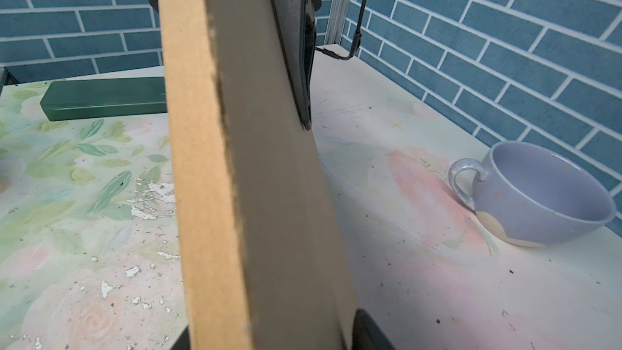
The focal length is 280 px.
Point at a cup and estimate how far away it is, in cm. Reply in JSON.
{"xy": [556, 189], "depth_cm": 34.0}
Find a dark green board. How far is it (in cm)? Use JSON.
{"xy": [88, 98], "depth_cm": 42.0}
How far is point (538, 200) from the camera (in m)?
0.36
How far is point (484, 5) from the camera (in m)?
0.47
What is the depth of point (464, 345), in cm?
25.3
